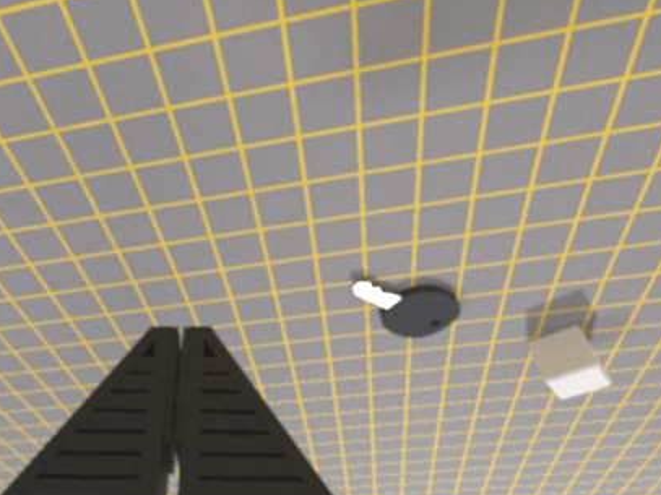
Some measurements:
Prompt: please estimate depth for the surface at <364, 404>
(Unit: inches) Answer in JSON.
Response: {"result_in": 10.7}

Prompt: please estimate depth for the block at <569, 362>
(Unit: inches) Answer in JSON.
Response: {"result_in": 9.1}

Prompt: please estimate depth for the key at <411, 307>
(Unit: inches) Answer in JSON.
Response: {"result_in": 8.4}

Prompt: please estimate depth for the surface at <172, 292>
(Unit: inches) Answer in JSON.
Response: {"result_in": 7.7}

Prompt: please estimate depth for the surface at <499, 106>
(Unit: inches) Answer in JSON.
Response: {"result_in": 6.2}

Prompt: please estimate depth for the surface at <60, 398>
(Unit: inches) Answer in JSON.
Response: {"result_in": 9.4}

